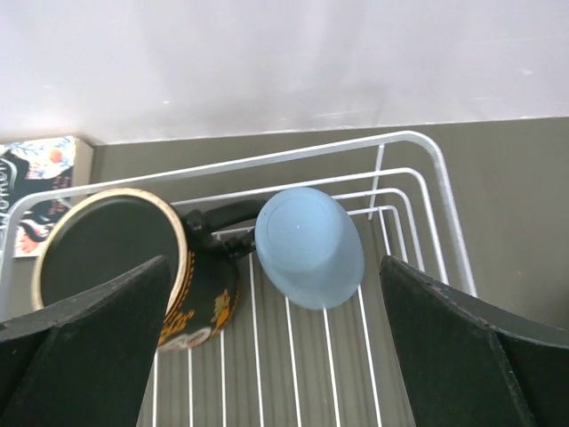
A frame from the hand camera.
What's the distance from my viewpoint to pixel (544, 220), in cm? Leave out the unit. Answer: 30.1
Find the pale blue cup. Give the pixel, then the depth in cm. Answer: (307, 248), 19.7 cm
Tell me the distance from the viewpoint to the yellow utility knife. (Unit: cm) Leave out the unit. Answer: Yellow utility knife not visible.
